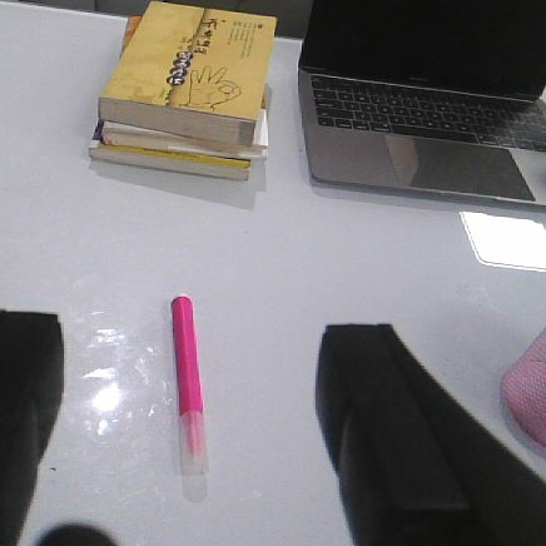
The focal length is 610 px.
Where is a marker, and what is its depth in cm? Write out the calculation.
Location: (190, 398)
Edge pixels: (180, 295), (195, 474)
Size in the image = sqrt((195 - 180)**2 + (474 - 295)**2) = 180 px
Physical size ~ 12.6 cm
Distance from the camera = focal length * physical size / size in the image = 610 * 12.6 / 180 = 42.7 cm
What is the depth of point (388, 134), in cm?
66.0
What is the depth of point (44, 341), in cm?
10.3
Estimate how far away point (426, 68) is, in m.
0.74
